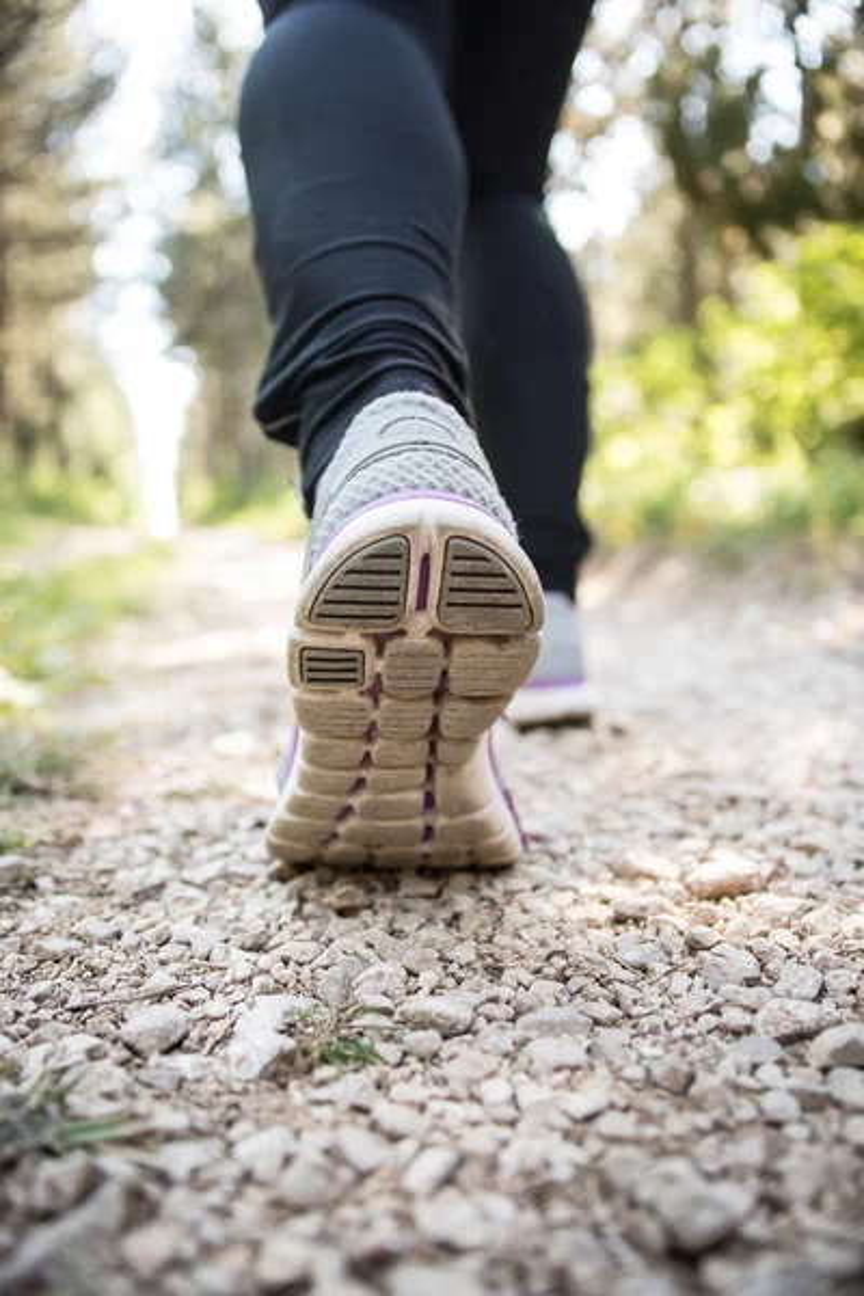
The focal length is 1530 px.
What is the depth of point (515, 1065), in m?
0.523
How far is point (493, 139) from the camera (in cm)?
84.0
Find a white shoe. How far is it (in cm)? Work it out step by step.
Location: (405, 653)
Edges: (392, 865), (426, 398)
Span in pixels = √((426 − 392)² + (865 − 398)²) = 468 px
True span ≈ 17.6 cm
Depth = focal length × true span ÷ span in pixels = 1530 × 17.6 ÷ 468 = 57.5 cm
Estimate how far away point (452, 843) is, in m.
0.667
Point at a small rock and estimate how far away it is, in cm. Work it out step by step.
Location: (692, 1204)
Edges: (640, 1178), (737, 1227)
Span in pixels = √((737 − 640)² + (1227 − 1178)²) = 109 px
True span ≈ 3.2 cm
Depth = focal length × true span ÷ span in pixels = 1530 × 3.2 ÷ 109 = 44.9 cm
